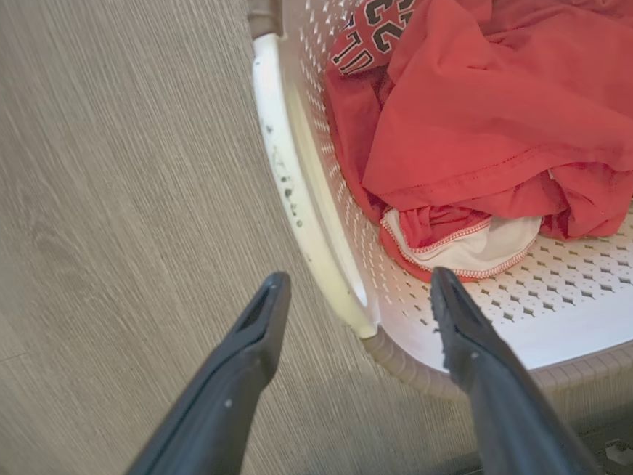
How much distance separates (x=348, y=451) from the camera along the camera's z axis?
35.3 centimetres

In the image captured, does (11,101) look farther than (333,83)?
Yes

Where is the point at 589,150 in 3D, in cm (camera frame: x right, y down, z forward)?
(16.2, -5.2, 18.6)

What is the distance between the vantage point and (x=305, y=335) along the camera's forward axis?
32.1cm

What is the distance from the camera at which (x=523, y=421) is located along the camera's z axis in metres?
0.05

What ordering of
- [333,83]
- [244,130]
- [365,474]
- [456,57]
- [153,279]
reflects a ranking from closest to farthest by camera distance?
[456,57]
[333,83]
[244,130]
[153,279]
[365,474]

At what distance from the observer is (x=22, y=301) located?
32.9cm

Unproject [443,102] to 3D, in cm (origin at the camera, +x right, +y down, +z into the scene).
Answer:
(7.1, -7.6, 19.0)

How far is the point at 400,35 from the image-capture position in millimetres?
199

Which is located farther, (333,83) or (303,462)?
(303,462)

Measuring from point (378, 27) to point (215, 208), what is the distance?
180 mm

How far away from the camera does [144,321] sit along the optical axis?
1.074 feet

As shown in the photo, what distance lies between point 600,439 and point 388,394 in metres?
0.21

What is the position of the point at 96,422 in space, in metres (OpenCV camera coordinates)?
(-0.207, 0.175, 0.361)

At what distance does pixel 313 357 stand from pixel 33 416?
10.74 inches

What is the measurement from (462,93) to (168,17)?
0.729ft

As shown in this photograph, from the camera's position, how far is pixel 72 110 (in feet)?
0.95

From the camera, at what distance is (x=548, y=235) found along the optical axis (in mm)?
238

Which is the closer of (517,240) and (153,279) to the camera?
(517,240)

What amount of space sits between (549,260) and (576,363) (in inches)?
3.78

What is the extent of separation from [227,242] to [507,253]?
0.713 feet

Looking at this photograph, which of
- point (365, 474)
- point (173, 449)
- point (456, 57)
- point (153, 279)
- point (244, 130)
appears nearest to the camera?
point (173, 449)

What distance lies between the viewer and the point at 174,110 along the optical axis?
11.16 inches
